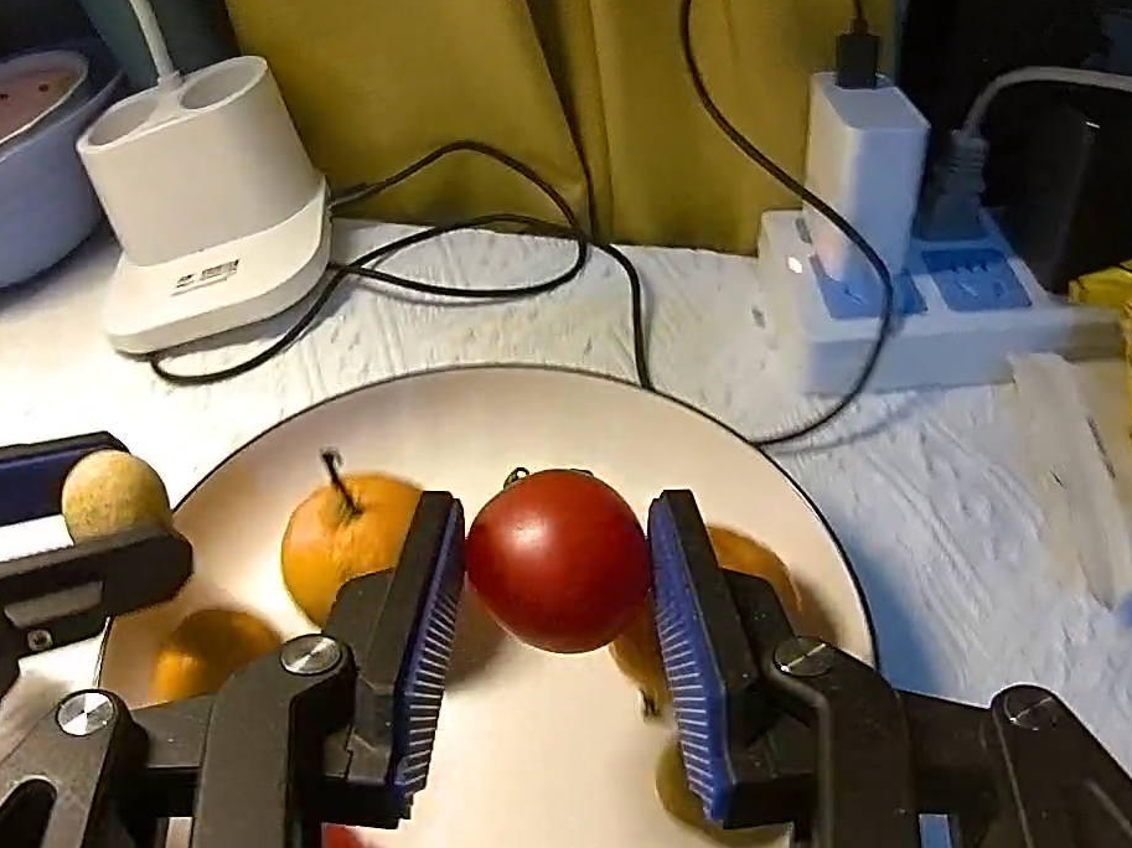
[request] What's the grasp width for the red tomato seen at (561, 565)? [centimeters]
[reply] 2.8 centimeters
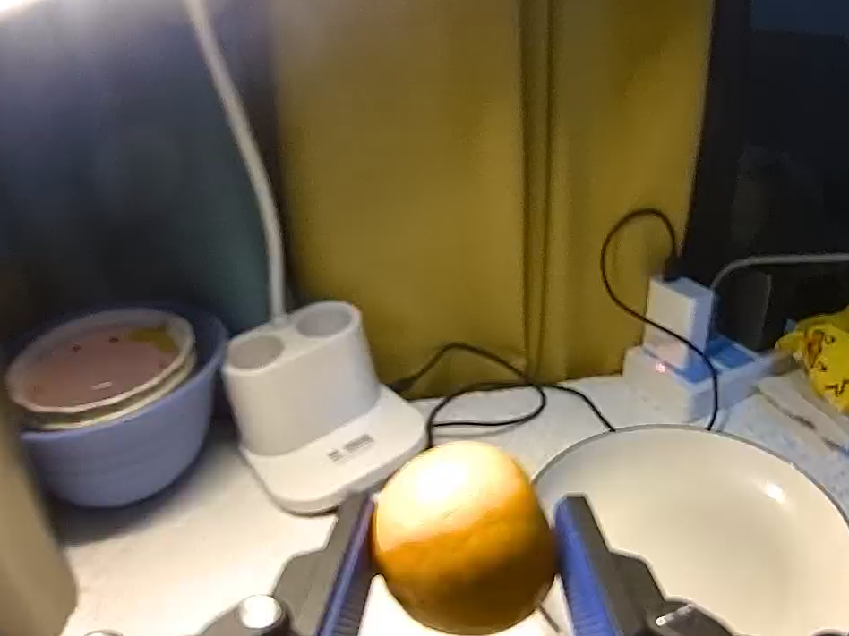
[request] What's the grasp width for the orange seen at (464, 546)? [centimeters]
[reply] 3.3 centimeters
